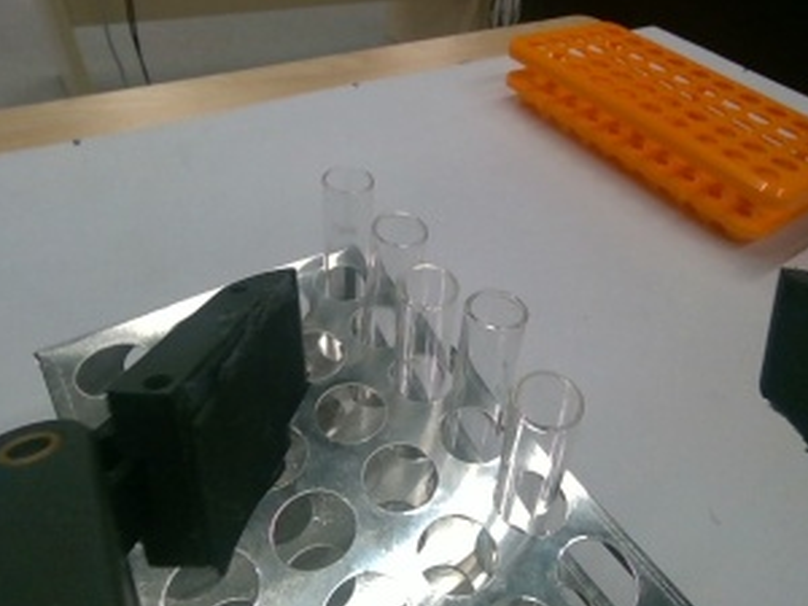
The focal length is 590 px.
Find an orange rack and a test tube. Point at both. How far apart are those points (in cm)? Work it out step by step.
Orange rack: at (723, 149), depth ≈ 36.1 cm
Test tube: at (348, 181), depth ≈ 17.3 cm
Offset in the image plane ≈ 20.0 cm
Depth offset = 36.1 - 17.3 = 18.8 cm
Distance = sqrt(offset in the image plane^2 + depth offset^2) = sqrt(20.0^2 + 18.8^2) = 27.4 cm
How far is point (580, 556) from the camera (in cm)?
13.9
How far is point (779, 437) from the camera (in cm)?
26.0
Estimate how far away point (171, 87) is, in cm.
46.2
